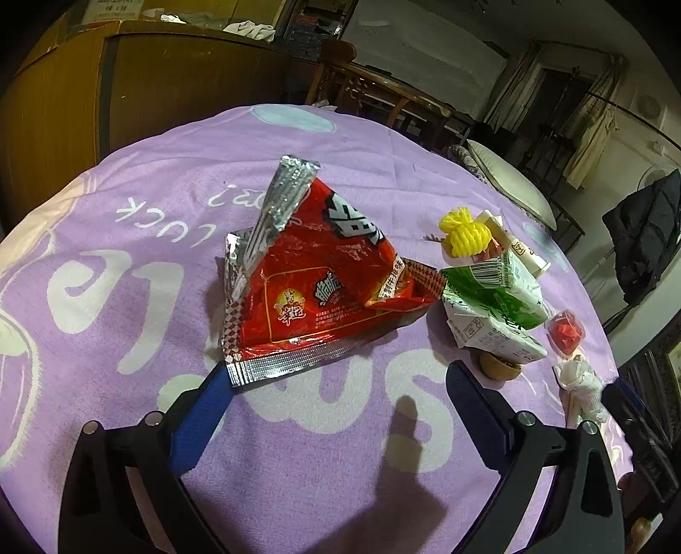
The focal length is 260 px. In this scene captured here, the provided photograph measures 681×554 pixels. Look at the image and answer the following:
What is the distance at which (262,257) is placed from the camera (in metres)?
0.091

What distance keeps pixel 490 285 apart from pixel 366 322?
88 millimetres

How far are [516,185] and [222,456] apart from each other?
5.003 feet

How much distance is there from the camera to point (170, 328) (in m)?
0.101

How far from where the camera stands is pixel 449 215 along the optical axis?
0.733 ft

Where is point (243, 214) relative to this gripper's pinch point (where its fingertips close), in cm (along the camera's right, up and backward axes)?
(-6.7, 8.7, -3.5)

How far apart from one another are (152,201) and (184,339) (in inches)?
4.60

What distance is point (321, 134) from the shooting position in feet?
1.155

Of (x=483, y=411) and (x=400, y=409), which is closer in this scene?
(x=483, y=411)

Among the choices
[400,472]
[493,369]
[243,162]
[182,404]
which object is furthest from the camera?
[243,162]

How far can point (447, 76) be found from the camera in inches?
83.27

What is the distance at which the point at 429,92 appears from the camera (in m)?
2.293

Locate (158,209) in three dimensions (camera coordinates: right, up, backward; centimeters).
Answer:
(-12.8, 5.7, -14.4)

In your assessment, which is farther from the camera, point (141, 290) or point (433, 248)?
point (433, 248)

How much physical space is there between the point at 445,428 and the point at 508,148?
2.948 meters

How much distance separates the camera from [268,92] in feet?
2.503

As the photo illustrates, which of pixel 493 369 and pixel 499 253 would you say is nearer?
pixel 493 369

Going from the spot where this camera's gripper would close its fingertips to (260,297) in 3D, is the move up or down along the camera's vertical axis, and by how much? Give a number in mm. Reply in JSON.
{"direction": "up", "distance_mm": 32}

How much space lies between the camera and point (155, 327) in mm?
98

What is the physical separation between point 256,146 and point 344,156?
11.6 cm

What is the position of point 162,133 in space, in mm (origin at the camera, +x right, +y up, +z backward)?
(-280, 243, -282)

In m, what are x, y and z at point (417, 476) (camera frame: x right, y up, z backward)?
(0.036, -0.088, -0.097)

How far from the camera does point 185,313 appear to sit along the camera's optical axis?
0.355 ft

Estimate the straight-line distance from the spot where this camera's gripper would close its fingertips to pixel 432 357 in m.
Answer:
0.057

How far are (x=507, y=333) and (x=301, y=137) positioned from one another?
0.336 metres

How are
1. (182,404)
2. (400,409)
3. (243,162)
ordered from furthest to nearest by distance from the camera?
(243,162) → (400,409) → (182,404)

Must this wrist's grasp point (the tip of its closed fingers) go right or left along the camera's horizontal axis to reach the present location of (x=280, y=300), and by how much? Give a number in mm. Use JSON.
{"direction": "left", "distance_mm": 26}
